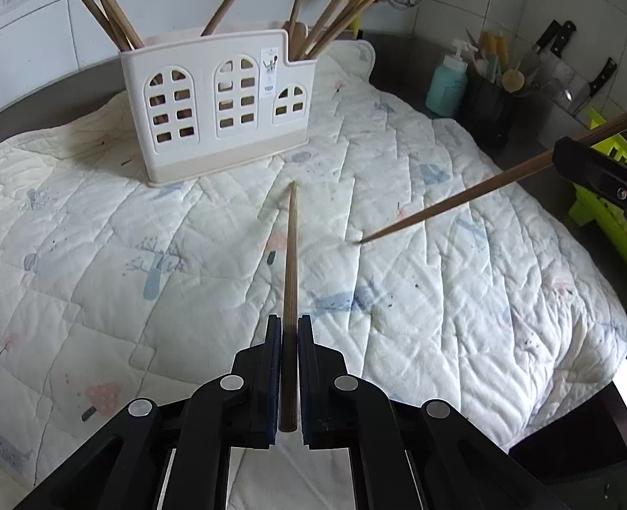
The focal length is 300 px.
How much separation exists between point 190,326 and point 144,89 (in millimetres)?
194

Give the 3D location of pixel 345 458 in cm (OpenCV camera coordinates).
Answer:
(2.1, 12.1, 14.7)

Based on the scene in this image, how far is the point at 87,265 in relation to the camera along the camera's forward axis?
0.197 meters

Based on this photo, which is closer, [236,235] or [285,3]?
[236,235]

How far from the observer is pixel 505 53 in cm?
39.0

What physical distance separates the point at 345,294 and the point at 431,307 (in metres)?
0.071

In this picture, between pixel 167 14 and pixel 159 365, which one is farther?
pixel 167 14

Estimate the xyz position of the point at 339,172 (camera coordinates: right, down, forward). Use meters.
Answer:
(0.029, -0.088, 0.310)

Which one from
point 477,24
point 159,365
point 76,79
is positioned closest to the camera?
point 159,365

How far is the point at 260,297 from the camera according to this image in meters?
0.208

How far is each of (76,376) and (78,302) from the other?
6.2cm

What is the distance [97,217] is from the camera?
0.230 metres

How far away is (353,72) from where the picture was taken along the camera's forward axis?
1.557 feet

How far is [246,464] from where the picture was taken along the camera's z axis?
137 millimetres

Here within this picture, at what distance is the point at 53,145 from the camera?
241 mm

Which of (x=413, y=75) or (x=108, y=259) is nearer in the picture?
(x=108, y=259)

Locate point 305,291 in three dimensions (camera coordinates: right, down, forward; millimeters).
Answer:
(-6, 27, 215)

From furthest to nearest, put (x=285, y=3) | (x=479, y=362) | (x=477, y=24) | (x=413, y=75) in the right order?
(x=413, y=75), (x=477, y=24), (x=285, y=3), (x=479, y=362)

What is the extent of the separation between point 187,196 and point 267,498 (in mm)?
256

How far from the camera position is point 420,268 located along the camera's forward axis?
9.54 inches

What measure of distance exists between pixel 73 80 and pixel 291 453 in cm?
42.9

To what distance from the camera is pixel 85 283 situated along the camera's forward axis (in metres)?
0.187

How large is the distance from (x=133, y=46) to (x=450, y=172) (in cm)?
36.8
